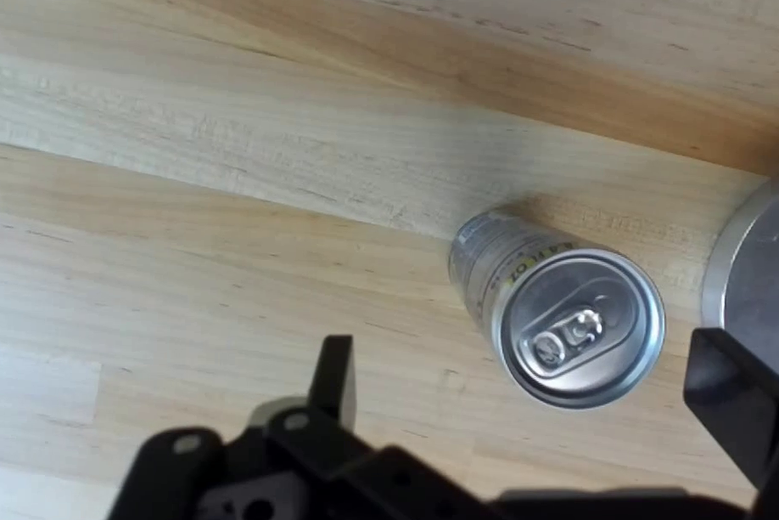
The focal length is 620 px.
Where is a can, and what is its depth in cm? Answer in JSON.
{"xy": [565, 309], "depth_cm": 19.1}
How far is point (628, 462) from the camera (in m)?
0.35
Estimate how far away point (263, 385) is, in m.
0.34
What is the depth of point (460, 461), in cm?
34.9
